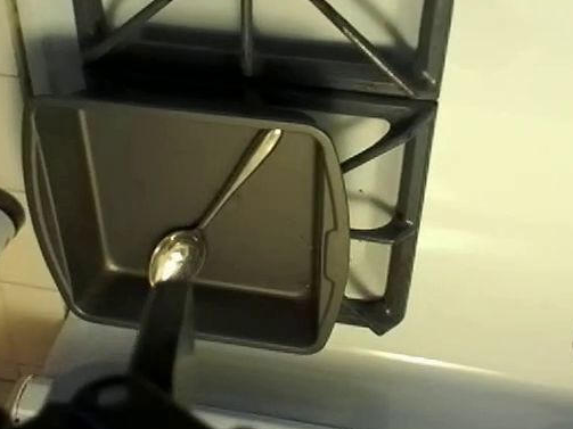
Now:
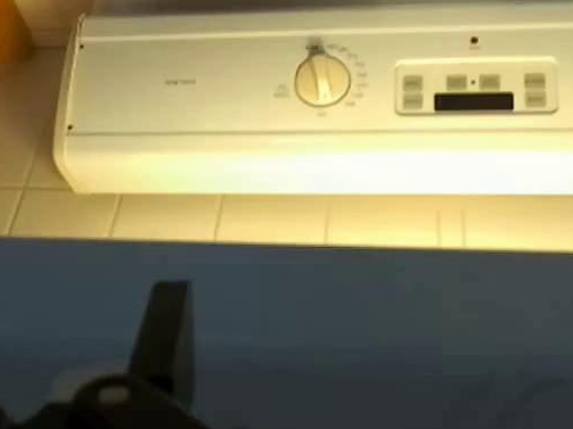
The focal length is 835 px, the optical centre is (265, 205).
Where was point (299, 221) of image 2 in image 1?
out of view
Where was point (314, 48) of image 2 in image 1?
out of view
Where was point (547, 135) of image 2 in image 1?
out of view
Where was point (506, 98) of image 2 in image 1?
out of view
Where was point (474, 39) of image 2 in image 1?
out of view
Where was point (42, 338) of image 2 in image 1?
out of view
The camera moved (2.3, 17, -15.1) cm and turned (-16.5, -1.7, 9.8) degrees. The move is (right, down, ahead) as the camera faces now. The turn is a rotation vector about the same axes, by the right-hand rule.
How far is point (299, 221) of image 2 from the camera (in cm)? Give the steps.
Match in image 1: out of view, so can't triangulate
Depth by eye ≈ 85.1 cm
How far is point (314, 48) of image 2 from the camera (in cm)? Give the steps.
Match in image 1: out of view, so can't triangulate
Depth by eye ≈ 82.2 cm
